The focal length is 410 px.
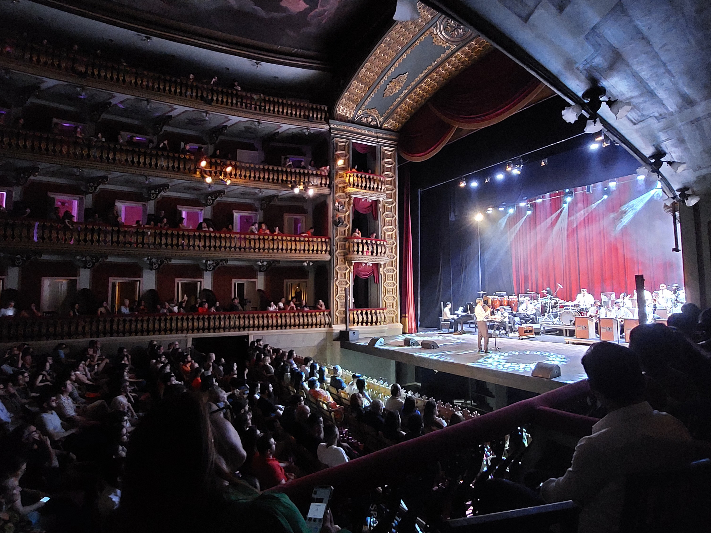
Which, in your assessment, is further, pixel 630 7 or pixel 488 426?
pixel 630 7

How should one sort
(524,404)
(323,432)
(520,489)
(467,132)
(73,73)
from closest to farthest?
(520,489), (524,404), (323,432), (73,73), (467,132)

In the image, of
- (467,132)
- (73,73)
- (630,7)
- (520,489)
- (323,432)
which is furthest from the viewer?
(467,132)

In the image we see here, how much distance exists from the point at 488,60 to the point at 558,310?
31.5 ft

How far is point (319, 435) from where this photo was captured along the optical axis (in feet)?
14.9

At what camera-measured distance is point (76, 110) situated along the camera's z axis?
1321 cm

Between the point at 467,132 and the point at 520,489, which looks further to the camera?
the point at 467,132

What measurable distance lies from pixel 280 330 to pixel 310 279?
3.50m

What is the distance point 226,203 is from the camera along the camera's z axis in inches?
614

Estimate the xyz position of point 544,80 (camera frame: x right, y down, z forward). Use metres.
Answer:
(1.98, -1.95, 4.29)

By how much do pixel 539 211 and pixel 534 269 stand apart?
2455 millimetres

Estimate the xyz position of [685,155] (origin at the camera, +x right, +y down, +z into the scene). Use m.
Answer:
(4.47, -1.50, 5.55)

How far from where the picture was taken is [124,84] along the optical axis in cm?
1192

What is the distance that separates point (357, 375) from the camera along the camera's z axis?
9094 mm

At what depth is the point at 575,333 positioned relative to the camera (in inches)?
490

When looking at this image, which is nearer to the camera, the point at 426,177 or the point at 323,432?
the point at 323,432

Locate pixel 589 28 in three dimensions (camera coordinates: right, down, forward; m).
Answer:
(1.95, -1.99, 3.42)

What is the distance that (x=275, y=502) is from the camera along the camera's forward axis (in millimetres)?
1255

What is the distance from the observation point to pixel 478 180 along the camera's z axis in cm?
1532

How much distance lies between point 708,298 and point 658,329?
515cm

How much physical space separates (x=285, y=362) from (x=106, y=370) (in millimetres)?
4762

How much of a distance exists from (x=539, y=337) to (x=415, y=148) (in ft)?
25.4

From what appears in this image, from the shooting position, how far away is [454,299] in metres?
17.8
